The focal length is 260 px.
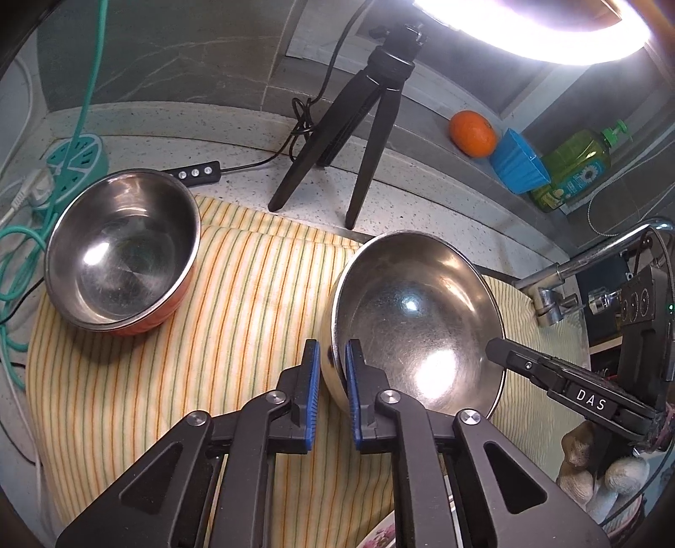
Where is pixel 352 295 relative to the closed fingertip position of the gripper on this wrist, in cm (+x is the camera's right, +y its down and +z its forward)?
(1.2, -2.5, 2.8)

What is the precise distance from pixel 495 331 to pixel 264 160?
0.296m

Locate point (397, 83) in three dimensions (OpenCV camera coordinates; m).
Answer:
(0.045, -0.139, 0.141)

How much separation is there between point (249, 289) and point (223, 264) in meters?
0.028

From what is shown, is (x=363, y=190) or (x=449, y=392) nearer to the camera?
(x=449, y=392)

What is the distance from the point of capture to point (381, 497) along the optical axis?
0.511 ft

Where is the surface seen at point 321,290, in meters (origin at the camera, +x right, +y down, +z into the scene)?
(-0.009, 0.009, 0.206)

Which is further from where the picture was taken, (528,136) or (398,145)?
(528,136)

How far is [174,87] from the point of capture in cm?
18.8

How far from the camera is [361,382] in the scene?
0.087m

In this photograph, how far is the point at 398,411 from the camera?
0.228 ft

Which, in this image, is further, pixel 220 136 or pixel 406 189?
pixel 406 189

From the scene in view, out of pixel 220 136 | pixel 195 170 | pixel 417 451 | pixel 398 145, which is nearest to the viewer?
pixel 417 451

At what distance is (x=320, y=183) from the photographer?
29.5cm

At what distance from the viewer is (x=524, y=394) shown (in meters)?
0.256

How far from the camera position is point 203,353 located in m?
0.154

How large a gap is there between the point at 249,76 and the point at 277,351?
268mm

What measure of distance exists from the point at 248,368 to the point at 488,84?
0.515 meters

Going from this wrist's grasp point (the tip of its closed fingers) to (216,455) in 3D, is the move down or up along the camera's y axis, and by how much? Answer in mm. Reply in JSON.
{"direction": "down", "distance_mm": 19}

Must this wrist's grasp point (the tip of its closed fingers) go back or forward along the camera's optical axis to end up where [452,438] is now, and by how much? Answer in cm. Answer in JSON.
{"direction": "back", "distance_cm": 7.0}

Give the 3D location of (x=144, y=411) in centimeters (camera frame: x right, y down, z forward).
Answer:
(-12.6, 8.8, 12.2)

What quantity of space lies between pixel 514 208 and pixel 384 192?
26.2 cm

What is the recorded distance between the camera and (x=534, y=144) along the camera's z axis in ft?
1.168

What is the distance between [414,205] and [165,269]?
316mm

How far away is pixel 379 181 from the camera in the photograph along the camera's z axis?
1.099 feet

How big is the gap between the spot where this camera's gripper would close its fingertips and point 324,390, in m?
0.063

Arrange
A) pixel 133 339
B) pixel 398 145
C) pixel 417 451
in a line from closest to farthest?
pixel 417 451 → pixel 133 339 → pixel 398 145
